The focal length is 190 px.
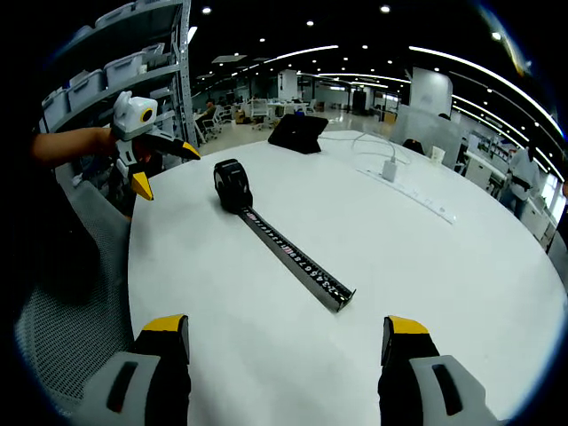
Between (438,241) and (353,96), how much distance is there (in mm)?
6023

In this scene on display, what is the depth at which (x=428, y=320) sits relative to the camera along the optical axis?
0.528ft

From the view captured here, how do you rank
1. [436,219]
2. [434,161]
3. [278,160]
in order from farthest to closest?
[434,161] > [278,160] > [436,219]

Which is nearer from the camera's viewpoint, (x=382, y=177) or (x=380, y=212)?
(x=380, y=212)

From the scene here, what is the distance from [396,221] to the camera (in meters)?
0.31

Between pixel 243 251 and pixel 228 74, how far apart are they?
6.48 meters

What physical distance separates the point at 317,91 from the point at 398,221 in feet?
19.53

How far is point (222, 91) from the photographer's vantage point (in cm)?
457.5

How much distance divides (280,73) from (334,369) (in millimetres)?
6338

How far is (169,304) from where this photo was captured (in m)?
0.19

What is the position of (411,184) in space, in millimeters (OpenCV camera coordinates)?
(351, -117, 437)

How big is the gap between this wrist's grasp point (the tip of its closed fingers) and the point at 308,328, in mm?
68

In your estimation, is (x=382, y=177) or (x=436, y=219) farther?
(x=382, y=177)

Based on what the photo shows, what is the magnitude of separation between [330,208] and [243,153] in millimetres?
413

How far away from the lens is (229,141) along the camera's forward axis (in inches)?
129.78

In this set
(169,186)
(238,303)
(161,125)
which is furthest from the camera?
(161,125)

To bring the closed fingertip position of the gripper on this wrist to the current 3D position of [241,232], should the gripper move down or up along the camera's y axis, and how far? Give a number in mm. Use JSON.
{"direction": "up", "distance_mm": 50}

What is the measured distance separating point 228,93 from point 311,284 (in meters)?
6.23

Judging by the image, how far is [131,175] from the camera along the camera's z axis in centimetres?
19.3

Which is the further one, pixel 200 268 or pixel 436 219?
pixel 436 219

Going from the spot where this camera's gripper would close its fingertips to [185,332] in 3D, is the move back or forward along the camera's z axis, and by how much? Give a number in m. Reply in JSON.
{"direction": "back", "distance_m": 0.034}

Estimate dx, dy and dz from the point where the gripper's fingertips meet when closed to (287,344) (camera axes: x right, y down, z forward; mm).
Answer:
(-3, 56, 34)

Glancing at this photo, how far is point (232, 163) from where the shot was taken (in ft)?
1.00

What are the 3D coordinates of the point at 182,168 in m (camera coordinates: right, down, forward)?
(-0.352, -0.194, 0.545)

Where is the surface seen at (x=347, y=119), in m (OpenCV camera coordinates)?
(1.554, -2.715, 4.074)

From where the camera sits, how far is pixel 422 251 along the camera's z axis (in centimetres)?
24.9

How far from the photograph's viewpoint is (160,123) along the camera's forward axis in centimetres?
83.6
